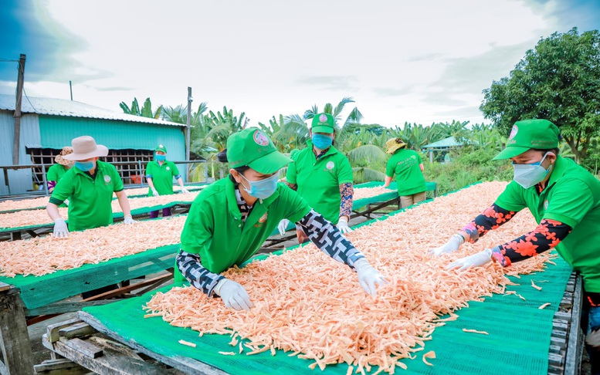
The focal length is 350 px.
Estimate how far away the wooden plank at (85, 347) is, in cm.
138.2
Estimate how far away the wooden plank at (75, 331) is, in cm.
149.1
